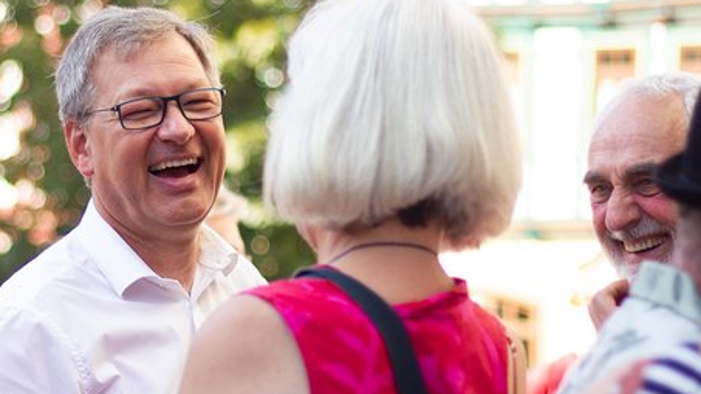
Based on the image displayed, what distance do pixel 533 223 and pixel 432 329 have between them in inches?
939

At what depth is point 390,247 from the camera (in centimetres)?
227

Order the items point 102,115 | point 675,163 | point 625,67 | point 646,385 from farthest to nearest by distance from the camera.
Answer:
1. point 625,67
2. point 102,115
3. point 675,163
4. point 646,385

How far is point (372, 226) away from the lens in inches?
89.2

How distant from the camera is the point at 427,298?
2.27m

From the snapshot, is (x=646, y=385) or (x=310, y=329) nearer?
(x=646, y=385)

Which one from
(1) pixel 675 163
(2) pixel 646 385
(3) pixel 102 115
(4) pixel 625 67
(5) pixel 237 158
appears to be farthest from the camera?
(4) pixel 625 67

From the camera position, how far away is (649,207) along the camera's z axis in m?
3.67

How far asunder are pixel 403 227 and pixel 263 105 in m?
16.0

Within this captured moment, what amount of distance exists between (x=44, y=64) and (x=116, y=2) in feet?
3.94

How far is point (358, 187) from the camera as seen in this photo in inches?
86.3

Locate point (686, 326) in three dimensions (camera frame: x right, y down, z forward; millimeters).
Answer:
(381, 148, 2001)

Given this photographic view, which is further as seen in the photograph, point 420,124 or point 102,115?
point 102,115

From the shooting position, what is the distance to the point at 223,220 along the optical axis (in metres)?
5.99

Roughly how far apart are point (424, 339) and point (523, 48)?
23.9 metres

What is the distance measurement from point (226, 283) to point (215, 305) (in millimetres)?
106

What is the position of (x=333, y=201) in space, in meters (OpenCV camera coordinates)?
(-0.02, 0.01, 2.21)

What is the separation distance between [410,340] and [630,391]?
597 mm

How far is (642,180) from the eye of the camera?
12.1 ft

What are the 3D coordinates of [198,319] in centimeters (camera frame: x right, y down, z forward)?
(-31, 25, 358)

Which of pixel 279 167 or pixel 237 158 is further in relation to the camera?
pixel 237 158

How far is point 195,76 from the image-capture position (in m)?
3.68

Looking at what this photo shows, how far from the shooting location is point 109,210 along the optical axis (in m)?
3.62
